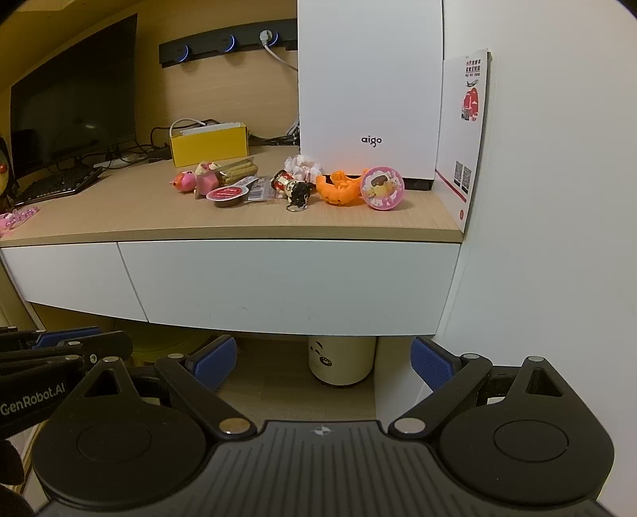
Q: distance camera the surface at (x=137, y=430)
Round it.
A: 5 centimeters
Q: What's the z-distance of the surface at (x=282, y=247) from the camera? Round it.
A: 34 centimeters
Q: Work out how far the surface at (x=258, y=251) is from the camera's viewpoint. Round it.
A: 34 centimeters
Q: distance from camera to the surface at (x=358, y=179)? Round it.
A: 41 centimeters
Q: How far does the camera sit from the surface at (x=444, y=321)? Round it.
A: 39 centimeters
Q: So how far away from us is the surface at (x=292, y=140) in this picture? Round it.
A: 71 centimeters
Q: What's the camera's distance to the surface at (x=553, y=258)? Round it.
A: 17 centimeters
